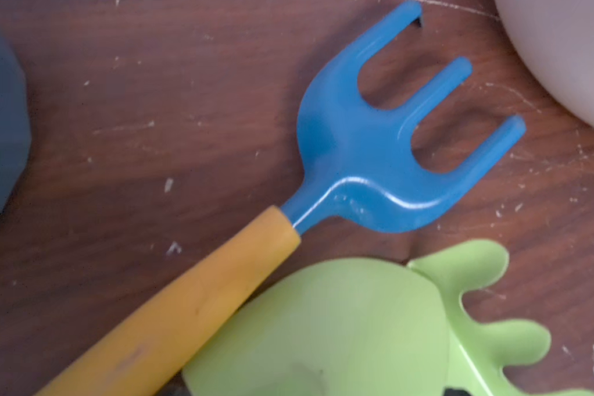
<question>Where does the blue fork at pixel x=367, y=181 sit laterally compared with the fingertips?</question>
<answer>right by 21 mm</answer>
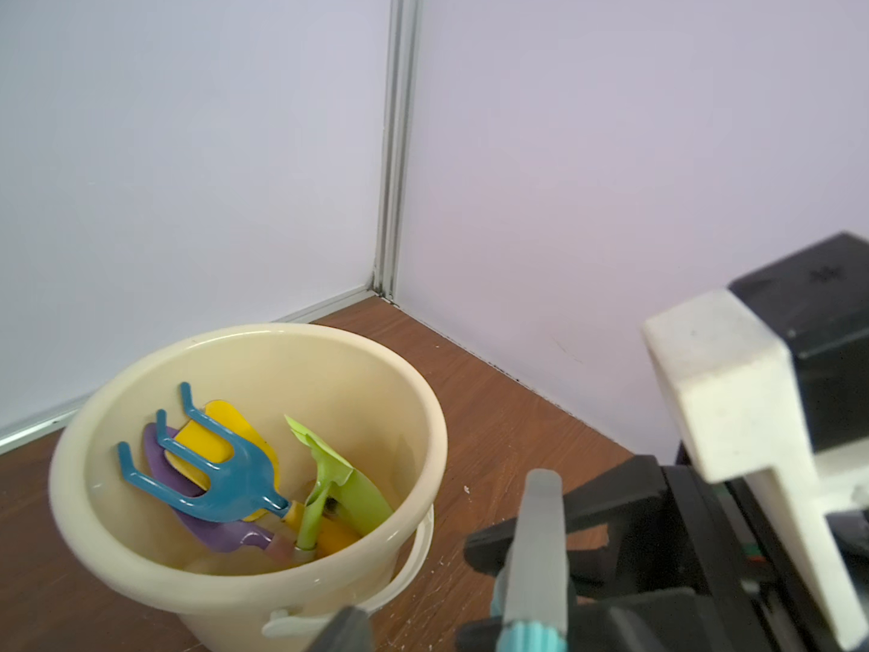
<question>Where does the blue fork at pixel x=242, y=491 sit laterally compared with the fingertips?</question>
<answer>left by 174 mm</answer>
